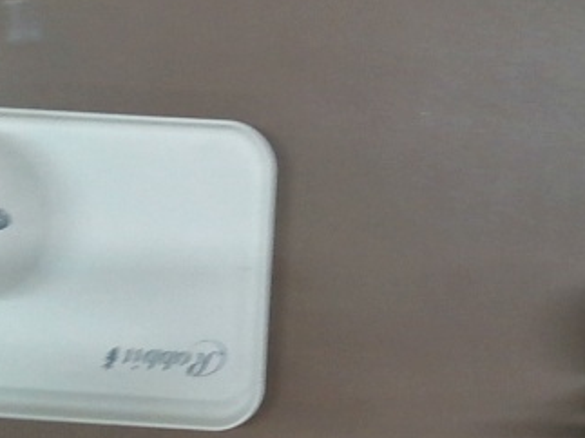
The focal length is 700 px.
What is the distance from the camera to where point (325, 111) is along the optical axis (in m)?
0.491

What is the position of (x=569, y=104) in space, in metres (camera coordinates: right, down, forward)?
(0.193, -0.080, 0.484)

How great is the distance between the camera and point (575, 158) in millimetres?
487

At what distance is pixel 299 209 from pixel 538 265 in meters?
0.175

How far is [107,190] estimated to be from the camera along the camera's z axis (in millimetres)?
500

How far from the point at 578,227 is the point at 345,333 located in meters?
0.183

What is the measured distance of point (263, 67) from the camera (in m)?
0.491

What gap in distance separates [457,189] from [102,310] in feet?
0.877

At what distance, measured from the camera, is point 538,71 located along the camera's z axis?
48.3 cm

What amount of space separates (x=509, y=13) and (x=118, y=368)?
1.224 feet

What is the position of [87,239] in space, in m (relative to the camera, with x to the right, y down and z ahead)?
(-0.145, 0.015, 0.503)

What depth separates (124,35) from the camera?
1.618 ft

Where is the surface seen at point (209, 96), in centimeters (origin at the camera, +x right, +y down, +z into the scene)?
(-5.8, -8.5, 49.4)

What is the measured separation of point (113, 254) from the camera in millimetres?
503

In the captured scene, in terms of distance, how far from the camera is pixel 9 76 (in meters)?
0.498

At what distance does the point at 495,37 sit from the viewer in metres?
0.483

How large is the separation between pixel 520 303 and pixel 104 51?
34.3cm

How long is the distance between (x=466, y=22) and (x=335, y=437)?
30.9 cm
